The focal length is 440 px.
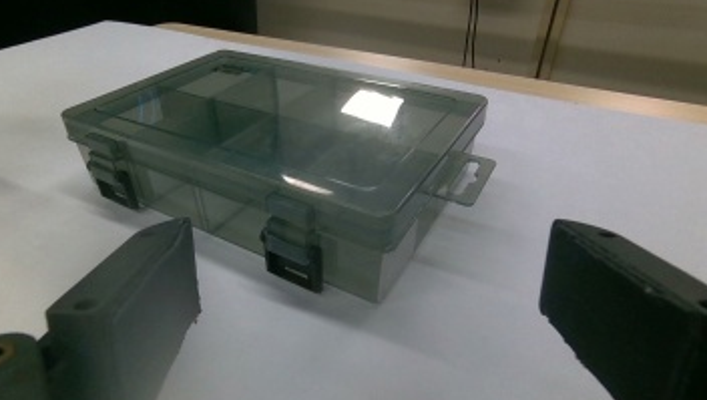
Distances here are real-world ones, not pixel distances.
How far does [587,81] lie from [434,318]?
142.3cm

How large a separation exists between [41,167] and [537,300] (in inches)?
11.72

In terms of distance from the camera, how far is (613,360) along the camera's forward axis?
8.0cm

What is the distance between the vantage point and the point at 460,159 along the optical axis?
0.211 m

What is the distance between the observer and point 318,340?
6.54 inches

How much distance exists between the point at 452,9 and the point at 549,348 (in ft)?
4.651

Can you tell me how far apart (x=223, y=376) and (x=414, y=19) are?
4.881ft

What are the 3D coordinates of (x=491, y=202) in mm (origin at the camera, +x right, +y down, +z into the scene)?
(75, 1, 244)

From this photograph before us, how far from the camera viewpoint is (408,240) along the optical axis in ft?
0.621

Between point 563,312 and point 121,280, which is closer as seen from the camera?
point 121,280

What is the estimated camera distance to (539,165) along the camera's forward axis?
0.908ft

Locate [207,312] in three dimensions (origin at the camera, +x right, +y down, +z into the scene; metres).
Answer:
(-0.061, 0.047, 0.177)

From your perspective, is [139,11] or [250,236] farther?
[139,11]

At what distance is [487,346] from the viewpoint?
0.542ft

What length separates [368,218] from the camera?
0.155 meters

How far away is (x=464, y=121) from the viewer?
0.230 metres

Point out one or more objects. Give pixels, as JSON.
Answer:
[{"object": "box", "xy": [276, 143]}]

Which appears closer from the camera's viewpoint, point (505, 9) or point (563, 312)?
point (563, 312)
